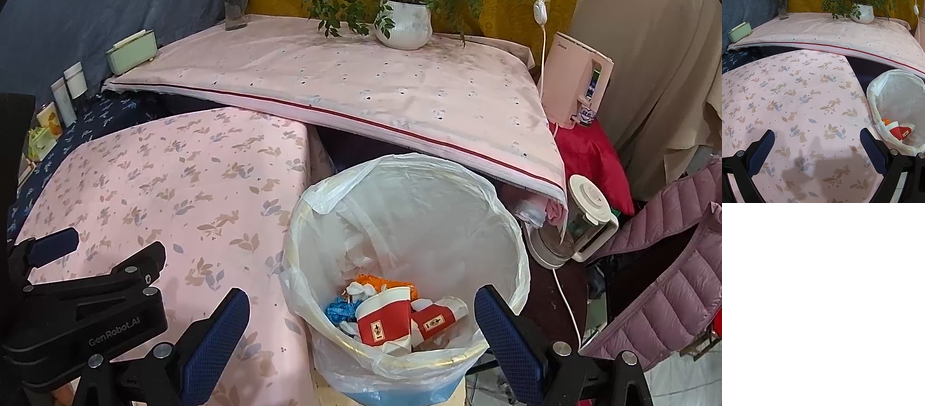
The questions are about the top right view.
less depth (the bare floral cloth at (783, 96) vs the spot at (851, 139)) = The spot at (851, 139)
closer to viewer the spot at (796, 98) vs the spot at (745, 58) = The spot at (796, 98)
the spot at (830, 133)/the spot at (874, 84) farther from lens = The spot at (874, 84)
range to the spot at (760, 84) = 32.1 cm
